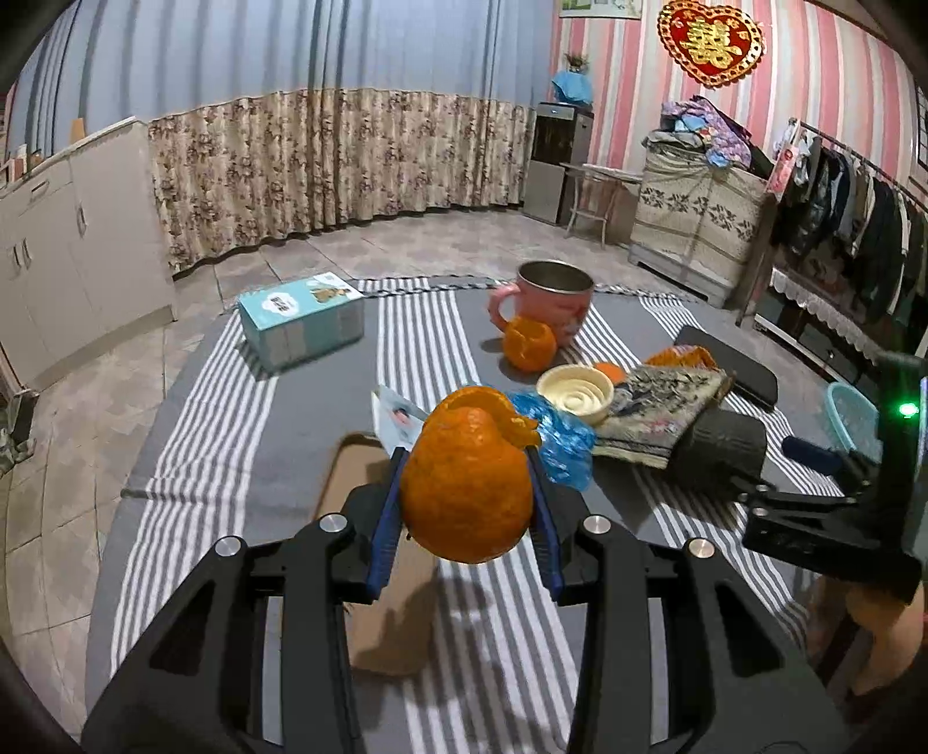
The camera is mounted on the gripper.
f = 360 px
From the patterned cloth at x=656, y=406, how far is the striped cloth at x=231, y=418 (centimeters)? Around 32.0 cm.
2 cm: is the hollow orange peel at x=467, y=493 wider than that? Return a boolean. true
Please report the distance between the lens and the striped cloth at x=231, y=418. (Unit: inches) Roughly 9.2 in from the viewpoint.
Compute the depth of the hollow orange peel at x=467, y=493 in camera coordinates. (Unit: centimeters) The hollow orange peel at x=467, y=493 sits about 8.6 cm away.
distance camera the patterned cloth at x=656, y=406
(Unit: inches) 9.3 in from the camera.
